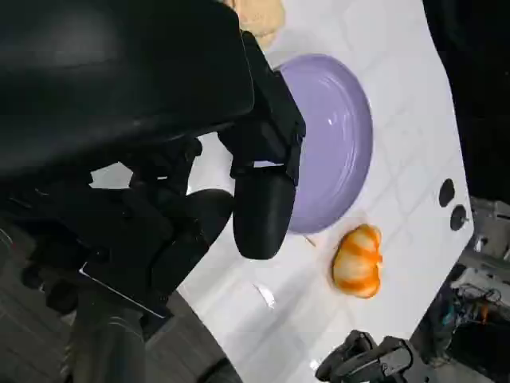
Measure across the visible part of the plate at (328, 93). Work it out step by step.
Physical size ~ 19.3 cm
Edges: (323, 55), (334, 222)
Apparent size = sqrt((334 - 323)**2 + (222 - 55)**2) = 167 px
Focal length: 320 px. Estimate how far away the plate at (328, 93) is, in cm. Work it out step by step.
Depth = focal length * physical size / apparent size = 320 * 19.3 / 167 = 37.0 cm
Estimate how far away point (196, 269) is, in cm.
31.5
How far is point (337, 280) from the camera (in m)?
0.432
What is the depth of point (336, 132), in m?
0.390
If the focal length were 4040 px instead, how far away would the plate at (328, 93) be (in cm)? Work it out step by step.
Depth = focal length * physical size / apparent size = 4040 * 19.3 / 167 = 466.9 cm
